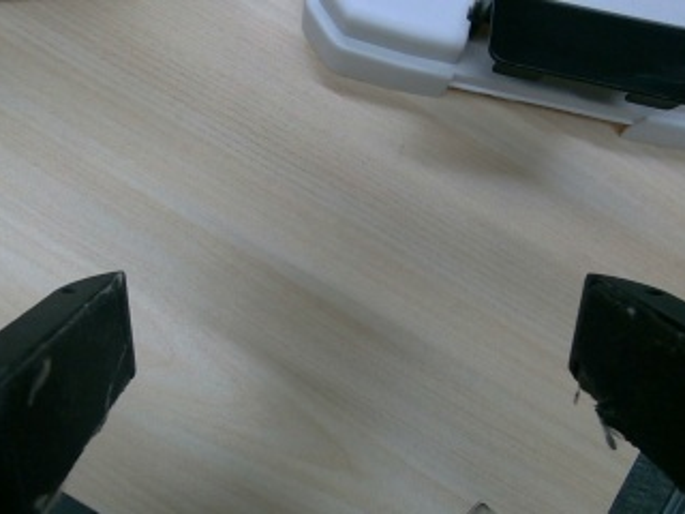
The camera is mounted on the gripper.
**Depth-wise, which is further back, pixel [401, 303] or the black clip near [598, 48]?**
pixel [401, 303]

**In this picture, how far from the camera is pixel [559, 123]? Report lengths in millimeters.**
181

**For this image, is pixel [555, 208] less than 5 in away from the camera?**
no

